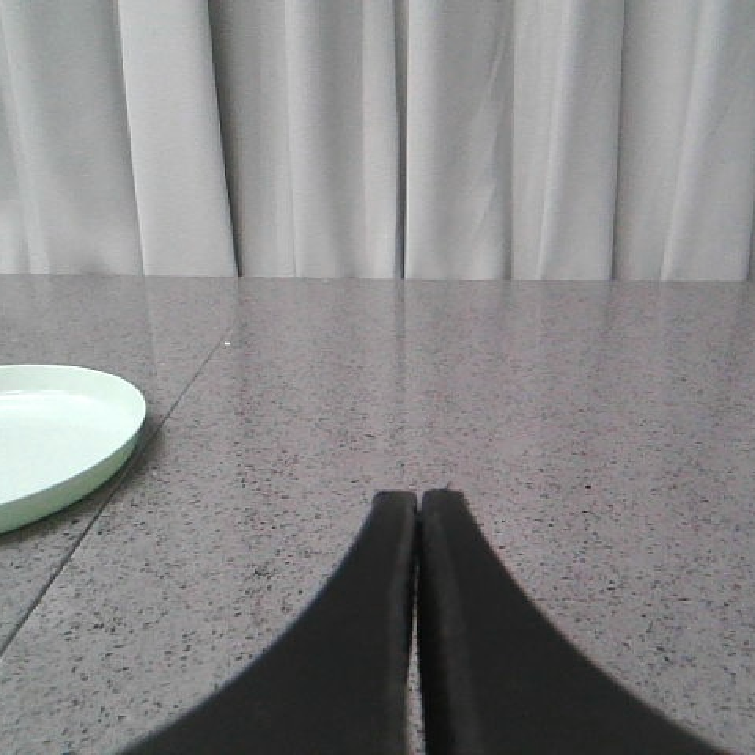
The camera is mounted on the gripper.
With respect to the fingers, the plate at pixel <18, 439> is located on the left.
In camera coordinates, the plate at pixel <18, 439> has a depth of 42.5 cm.
